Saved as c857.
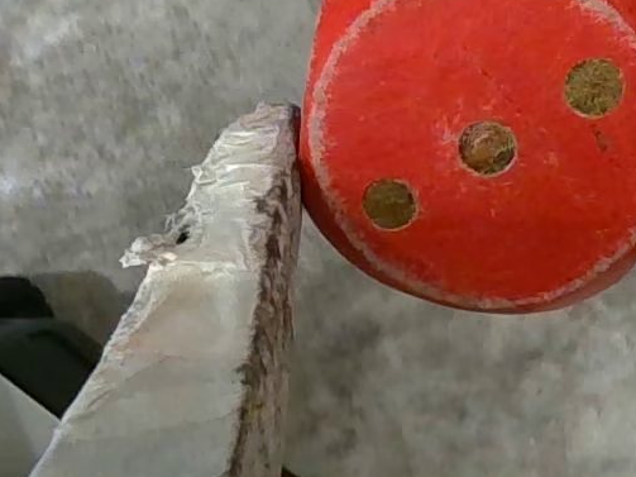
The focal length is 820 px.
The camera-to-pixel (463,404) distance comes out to 59 centimeters.
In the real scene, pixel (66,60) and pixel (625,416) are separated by 48 centimeters, point to point.
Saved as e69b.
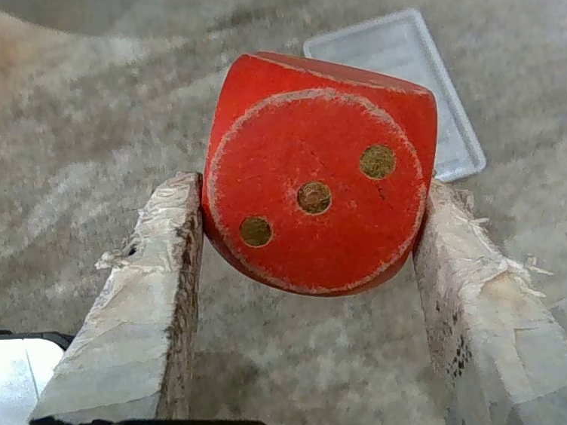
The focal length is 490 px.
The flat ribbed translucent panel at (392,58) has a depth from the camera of 72 centimeters.
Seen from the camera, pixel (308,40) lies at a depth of 74 centimeters.
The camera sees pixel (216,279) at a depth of 66 centimeters.
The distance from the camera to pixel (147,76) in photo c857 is 61 centimeters.
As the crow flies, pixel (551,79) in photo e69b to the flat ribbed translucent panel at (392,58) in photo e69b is 23 centimeters.
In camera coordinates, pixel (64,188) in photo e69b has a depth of 70 centimeters.
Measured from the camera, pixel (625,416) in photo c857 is 57 centimeters away.
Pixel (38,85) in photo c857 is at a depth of 62 centimeters.
